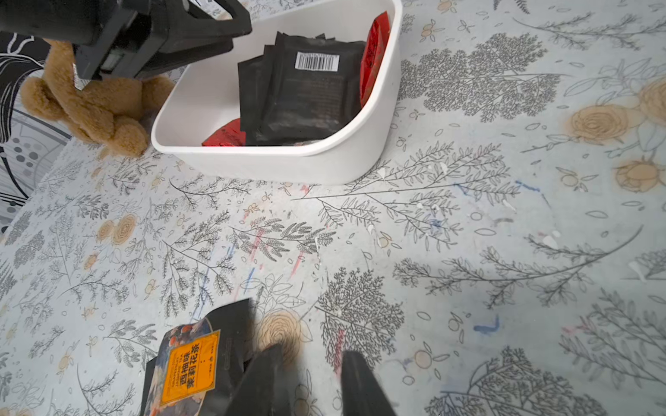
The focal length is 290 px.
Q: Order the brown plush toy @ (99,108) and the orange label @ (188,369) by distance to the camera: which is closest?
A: the orange label
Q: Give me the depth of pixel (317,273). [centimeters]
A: roughly 22.3 centimeters
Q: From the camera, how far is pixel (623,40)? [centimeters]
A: roughly 22.1 centimeters
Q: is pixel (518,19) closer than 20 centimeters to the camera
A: no
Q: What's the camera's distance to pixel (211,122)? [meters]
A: roughly 0.346 meters
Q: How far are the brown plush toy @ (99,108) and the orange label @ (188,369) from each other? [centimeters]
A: roughly 33.9 centimeters
